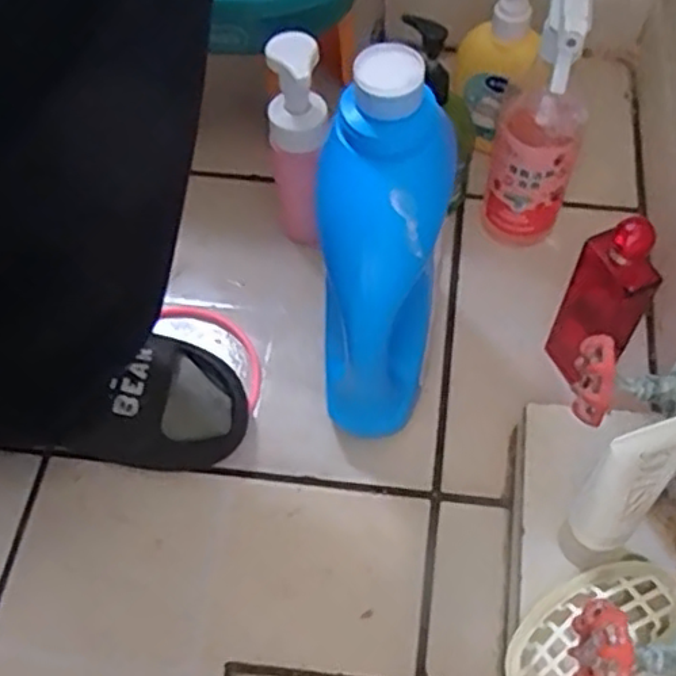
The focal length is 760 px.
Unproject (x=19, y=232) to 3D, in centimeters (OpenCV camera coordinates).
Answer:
(-16.4, -5.3, 40.7)

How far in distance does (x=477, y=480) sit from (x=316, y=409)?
141 millimetres

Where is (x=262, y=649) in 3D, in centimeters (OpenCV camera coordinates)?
(-5.3, 21.5, 50.7)

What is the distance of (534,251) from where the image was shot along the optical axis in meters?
0.69

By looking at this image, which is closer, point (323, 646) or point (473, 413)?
point (323, 646)

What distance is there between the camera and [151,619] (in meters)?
0.53

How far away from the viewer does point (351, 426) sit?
56.5cm

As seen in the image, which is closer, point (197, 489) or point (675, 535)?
point (675, 535)

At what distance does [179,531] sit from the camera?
1.833 ft

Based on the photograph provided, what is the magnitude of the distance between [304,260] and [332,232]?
0.23 m

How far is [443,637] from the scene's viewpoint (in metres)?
0.51

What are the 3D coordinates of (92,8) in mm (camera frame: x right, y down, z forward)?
(-111, -147, 367)

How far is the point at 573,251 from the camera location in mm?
682

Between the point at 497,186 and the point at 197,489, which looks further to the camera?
the point at 497,186

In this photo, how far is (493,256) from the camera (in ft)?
2.27

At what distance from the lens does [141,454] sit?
573 mm

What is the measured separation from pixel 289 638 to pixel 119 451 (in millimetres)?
189

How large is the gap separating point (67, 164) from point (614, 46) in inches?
24.65

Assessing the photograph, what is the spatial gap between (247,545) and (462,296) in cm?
27.9

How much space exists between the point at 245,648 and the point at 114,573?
4.47 inches

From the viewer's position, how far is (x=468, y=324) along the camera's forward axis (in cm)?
64.4

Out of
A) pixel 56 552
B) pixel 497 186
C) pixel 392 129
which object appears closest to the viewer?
pixel 392 129

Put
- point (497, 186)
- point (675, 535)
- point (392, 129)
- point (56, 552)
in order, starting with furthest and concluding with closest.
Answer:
point (497, 186) → point (56, 552) → point (675, 535) → point (392, 129)
